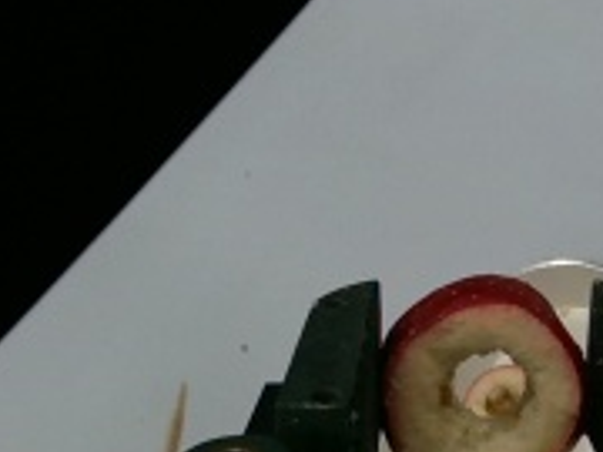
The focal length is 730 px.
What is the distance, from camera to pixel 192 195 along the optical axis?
0.480 meters

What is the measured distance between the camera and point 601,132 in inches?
11.36

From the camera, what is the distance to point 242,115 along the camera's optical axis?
519 mm

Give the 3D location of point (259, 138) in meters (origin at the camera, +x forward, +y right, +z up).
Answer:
(0.476, -0.024, 0.054)

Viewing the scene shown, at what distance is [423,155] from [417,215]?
4.2 cm

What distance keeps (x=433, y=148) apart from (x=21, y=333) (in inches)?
11.87

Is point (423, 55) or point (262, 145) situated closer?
point (423, 55)

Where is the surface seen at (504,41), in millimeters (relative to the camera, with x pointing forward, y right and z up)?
(379, 106, 97)

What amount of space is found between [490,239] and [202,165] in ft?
0.850

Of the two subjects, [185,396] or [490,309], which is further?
[185,396]

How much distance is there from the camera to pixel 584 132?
0.295 metres

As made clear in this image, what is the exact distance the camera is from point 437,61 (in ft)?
1.333

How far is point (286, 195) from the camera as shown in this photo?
40.9cm

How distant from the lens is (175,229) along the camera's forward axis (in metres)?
0.464

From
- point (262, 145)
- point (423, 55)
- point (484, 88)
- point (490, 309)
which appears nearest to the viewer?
point (490, 309)

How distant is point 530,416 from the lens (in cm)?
7.7

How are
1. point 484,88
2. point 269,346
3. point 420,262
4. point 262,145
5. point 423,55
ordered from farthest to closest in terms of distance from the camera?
point 262,145 > point 423,55 > point 484,88 > point 269,346 > point 420,262

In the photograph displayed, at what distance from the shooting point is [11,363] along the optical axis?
47.7 centimetres

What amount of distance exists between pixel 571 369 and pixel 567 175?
0.223 meters

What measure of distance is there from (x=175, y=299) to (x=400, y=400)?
0.335m

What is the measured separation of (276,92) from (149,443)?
0.260 meters

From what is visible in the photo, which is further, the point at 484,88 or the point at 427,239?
the point at 484,88

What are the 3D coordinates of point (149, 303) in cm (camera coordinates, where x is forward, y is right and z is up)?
(42.4, -8.3, -4.4)
